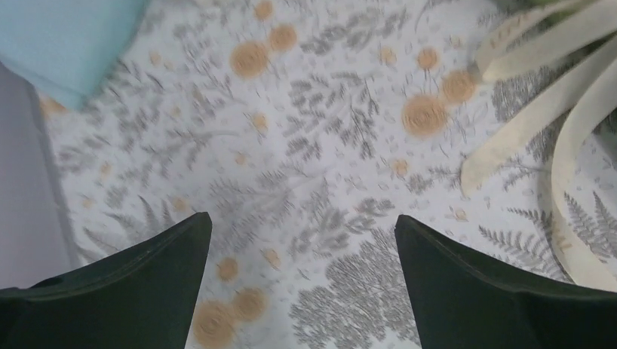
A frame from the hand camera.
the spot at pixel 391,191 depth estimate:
29.6 cm
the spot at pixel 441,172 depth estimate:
29.0 cm
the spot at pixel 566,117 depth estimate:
27.8 cm
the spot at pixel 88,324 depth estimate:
6.6 cm
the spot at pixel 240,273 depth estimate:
31.0 cm
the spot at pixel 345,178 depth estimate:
30.4 cm
